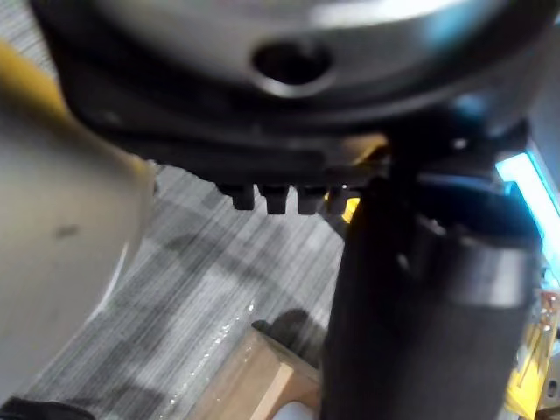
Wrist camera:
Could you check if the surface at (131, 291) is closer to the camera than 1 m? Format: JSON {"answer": true}
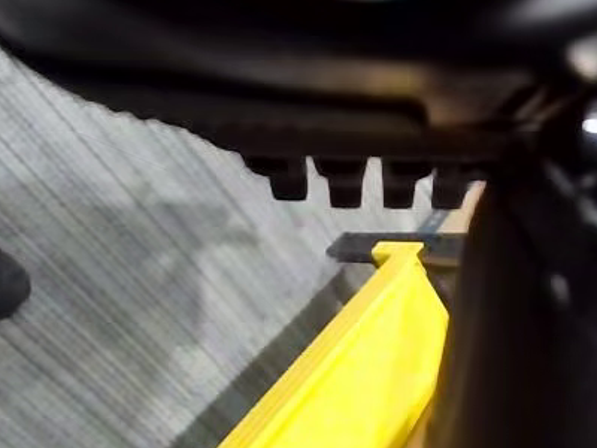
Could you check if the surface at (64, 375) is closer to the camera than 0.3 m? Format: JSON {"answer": false}
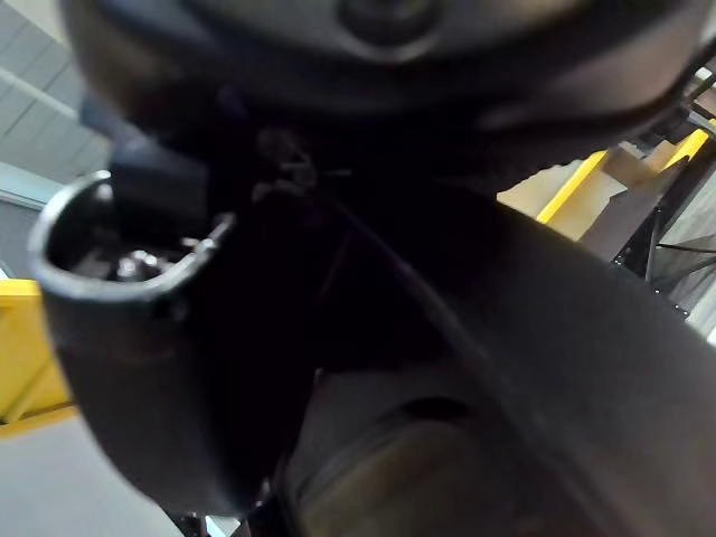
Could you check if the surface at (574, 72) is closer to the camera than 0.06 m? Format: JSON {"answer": true}
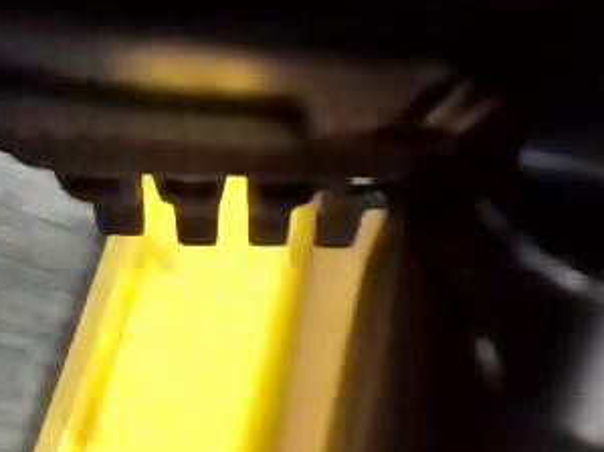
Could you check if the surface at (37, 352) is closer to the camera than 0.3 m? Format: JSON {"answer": false}
